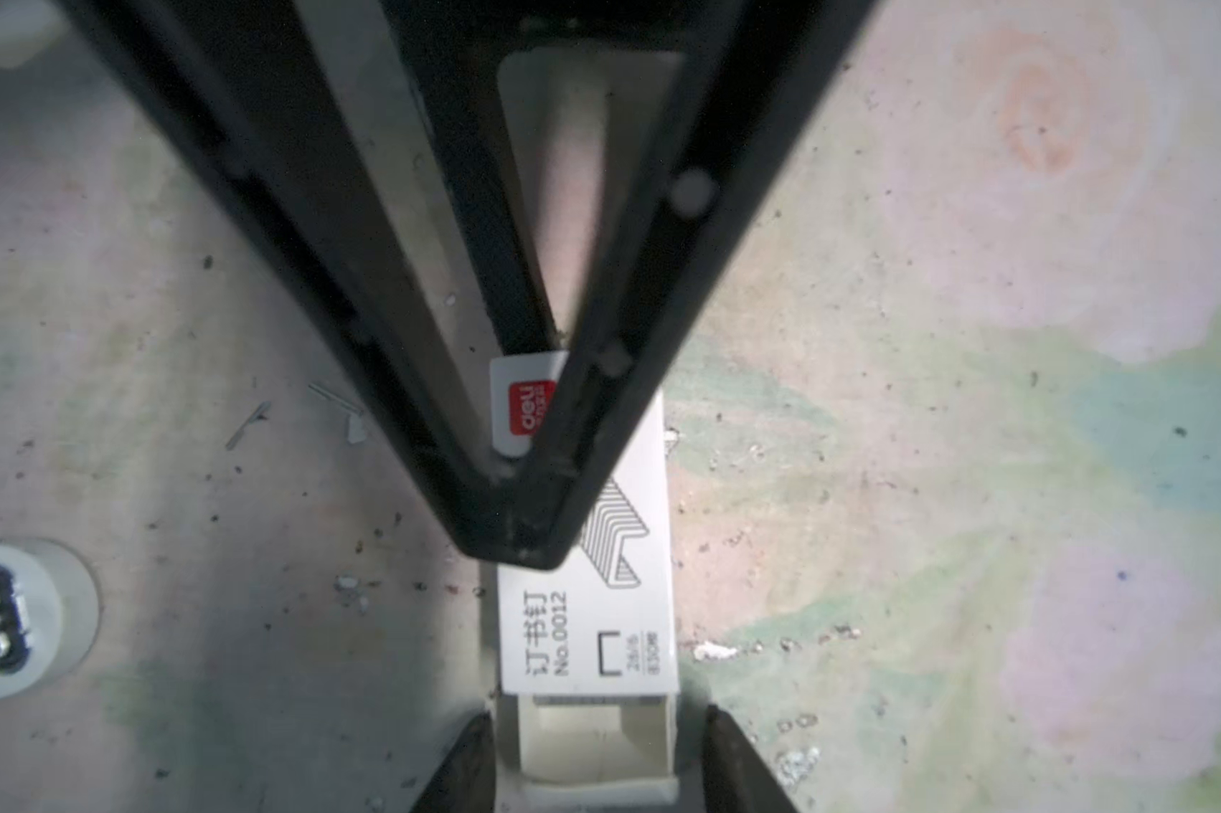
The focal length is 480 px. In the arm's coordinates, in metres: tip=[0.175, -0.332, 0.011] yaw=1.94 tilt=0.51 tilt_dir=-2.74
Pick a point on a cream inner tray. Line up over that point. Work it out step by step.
Cream inner tray: at (592, 753)
Going straight down, the gripper lands at: (594, 733)
Offset right in the image ≈ 0.000 m
Offset up in the image ≈ 0.004 m
Image right, in the arm's axes = (cos(yaw), sin(yaw)) = (cos(1.94), sin(1.94)) = (-0.361, 0.933)
Image up, in the arm's axes = (-sin(yaw), cos(yaw)) = (-0.933, -0.361)
Move = offset right * image right + offset up * image up = 0.000 * (-0.361, 0.933) + 0.004 * (-0.933, -0.361) = (-0.004, -0.001) m
Target = tip + move = (0.175, -0.332) + (-0.004, -0.001) = (0.171, -0.333) m
Length of the move = sqrt((-0.004)^2 + (-0.001)^2) = 0.004 m
Lined up to begin with (within 0.02 m)? 0.004 < 0.02, so yes
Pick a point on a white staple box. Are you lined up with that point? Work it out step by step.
White staple box: at (592, 618)
Going straight down, the gripper lands at: (594, 733)
Offset right in the image ≈ 0.000 m
Offset up in the image ≈ 0.026 m
Image right, in the arm's axes = (cos(yaw), sin(yaw)) = (cos(1.94), sin(1.94)) = (-0.361, 0.933)
Image up, in the arm's axes = (-sin(yaw), cos(yaw)) = (-0.933, -0.361)
Move = offset right * image right + offset up * image up = 0.000 * (-0.361, 0.933) + 0.026 * (-0.933, -0.361) = (-0.024, -0.009) m
Target = tip + move = (0.175, -0.332) + (-0.024, -0.009) = (0.151, -0.341) m
Length of the move = sqrt((-0.024)^2 + (-0.009)^2) = 0.026 m
Lined up (within 0.02 m)? 0.026 >= 0.02, so no
